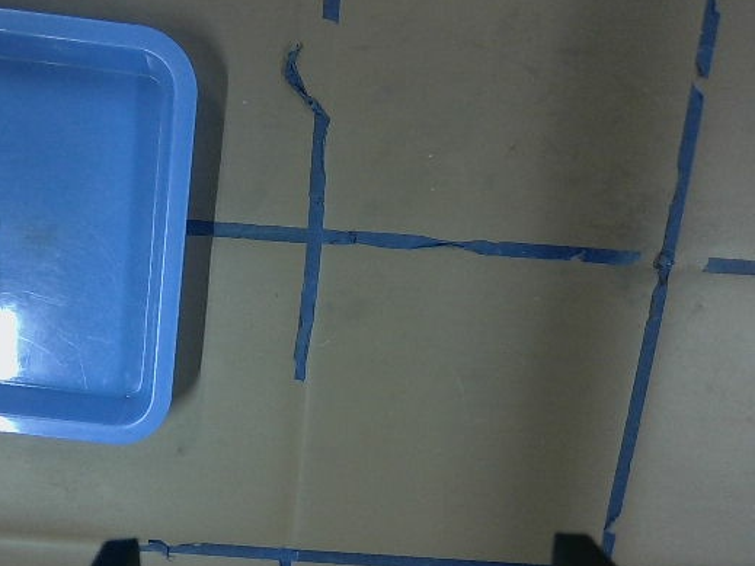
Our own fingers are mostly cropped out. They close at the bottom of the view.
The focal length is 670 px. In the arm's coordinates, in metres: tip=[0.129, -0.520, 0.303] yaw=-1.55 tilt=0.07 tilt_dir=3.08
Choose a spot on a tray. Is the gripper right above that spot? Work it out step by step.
Tray: pixel (44, 131)
Where the gripper would land: (313, 317)
Offset right in the picture: about -0.172 m
Offset up in the picture: about 0.127 m
Picture right, in the arm's axes = (cos(yaw), sin(yaw)) = (cos(-1.55), sin(-1.55)) = (0.021, -1.000)
Picture up, in the arm's axes = (-sin(yaw), cos(yaw)) = (1.000, 0.021)
Move = offset right * picture right + offset up * picture up = -0.172 * (0.021, -1.000) + 0.127 * (1.000, 0.021) = (0.123, 0.175) m
New position = tip + move = (0.129, -0.520) + (0.123, 0.175) = (0.252, -0.345) m
Length of the move = sqrt(0.123^2 + 0.175^2) = 0.214 m
Lined up (within 0.02 m)? 0.214 >= 0.02, so no
